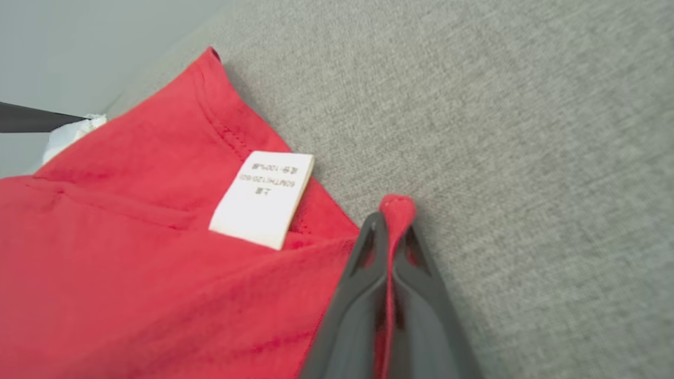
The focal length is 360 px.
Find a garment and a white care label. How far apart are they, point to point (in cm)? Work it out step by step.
Garment: at (160, 325), depth ≈ 10.3 cm
White care label: at (255, 210), depth ≈ 11.6 cm
Difference in the image plane ≈ 4.0 cm
Depth difference = 11.6 - 10.3 = 1.3 cm
Straight-line distance = sqrt(difference in the image plane^2 + depth difference^2) = sqrt(4.0^2 + 1.3^2) = 4.2 cm
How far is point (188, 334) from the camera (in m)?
0.100
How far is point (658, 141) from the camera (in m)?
0.077
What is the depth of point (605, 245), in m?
0.073
